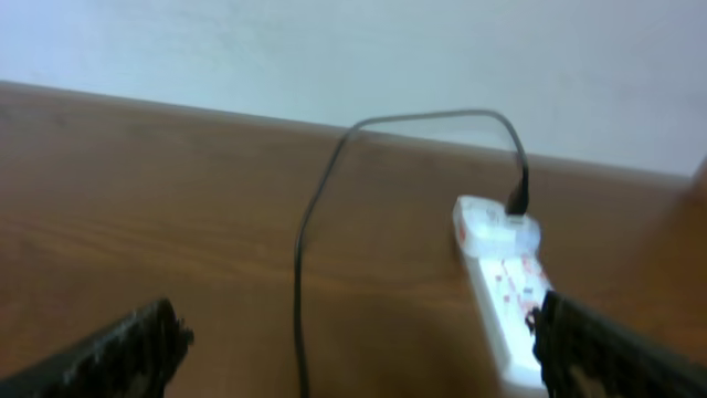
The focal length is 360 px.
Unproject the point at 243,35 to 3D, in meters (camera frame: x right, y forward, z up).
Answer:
(-0.158, 0.530, 0.240)

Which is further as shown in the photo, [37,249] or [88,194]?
[88,194]

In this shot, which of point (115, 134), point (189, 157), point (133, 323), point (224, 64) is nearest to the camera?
point (133, 323)

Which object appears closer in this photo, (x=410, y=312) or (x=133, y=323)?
(x=133, y=323)

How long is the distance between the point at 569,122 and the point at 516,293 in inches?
15.92

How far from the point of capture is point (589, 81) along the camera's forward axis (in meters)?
0.53

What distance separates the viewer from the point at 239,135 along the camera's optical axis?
0.54 metres

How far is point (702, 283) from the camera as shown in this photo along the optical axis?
36.0cm

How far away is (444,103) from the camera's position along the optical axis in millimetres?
568

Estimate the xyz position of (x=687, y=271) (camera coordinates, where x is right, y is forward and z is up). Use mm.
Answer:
(355, 373, -78)

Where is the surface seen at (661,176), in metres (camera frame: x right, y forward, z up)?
(0.496, 0.566, 0.033)

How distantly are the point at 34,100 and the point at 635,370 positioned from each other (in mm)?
784

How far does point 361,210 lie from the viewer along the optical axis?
40.8 cm

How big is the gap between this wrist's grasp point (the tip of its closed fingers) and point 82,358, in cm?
5.8

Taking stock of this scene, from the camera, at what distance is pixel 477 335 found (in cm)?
28.3

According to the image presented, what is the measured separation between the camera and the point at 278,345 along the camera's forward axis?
10.23 inches

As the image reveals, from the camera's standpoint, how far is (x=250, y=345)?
10.14 inches

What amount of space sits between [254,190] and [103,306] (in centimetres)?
19.2

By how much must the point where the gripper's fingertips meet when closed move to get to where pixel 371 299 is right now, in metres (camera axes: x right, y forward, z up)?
(0.018, 0.209, -0.051)

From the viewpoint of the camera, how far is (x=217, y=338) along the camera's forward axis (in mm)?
259

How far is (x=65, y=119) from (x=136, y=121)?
0.315 feet

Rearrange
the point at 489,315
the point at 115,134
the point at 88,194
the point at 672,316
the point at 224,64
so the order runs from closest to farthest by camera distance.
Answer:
the point at 489,315 → the point at 672,316 → the point at 88,194 → the point at 115,134 → the point at 224,64

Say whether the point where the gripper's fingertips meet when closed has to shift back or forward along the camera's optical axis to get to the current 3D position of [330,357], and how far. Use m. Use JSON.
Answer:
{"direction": "forward", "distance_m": 0.161}

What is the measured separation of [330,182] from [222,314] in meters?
0.22

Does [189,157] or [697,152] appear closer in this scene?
[189,157]

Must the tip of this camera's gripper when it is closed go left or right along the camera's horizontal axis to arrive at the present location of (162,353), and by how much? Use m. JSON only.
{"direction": "left", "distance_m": 0.046}

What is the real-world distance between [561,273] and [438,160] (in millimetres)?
235
